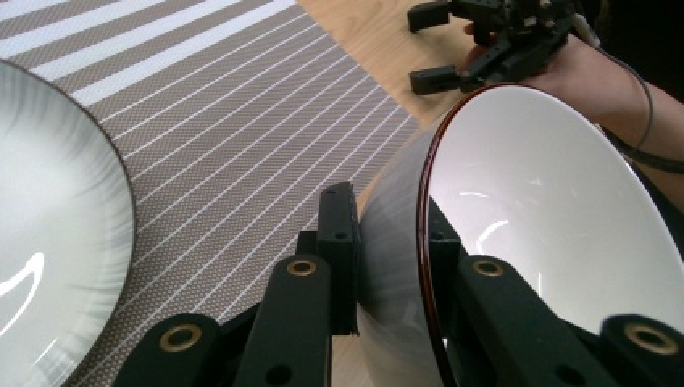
From the camera, how far is the point at (34, 145)?
A. 17.3 centimetres
B. 10.9 centimetres
C. 6.9 centimetres
Answer:
A
Work out how far the point at (568, 128) is from the camera's viewpoint.
A. 6.7 centimetres
B. 30.5 centimetres
C. 65.1 centimetres
D. 14.3 centimetres
Answer:
D
Need depth of the point at (279, 126) from the camera.
A. 13.7 centimetres
B. 24.9 centimetres
Answer:
B
Give me the depth of the point at (655, 183).
A. 51.0 centimetres
B. 35.4 centimetres
Answer:
B
How far is the point at (223, 47) from where the picture was taken?
A. 25.4 centimetres
B. 11.1 centimetres
C. 16.8 centimetres
Answer:
A
Give me the depth of the point at (581, 294).
A. 10.6 centimetres
B. 16.1 centimetres
Answer:
B
Estimate the camera's range to the point at (57, 292).
A. 34.8 centimetres
B. 15.9 centimetres
Answer:
B
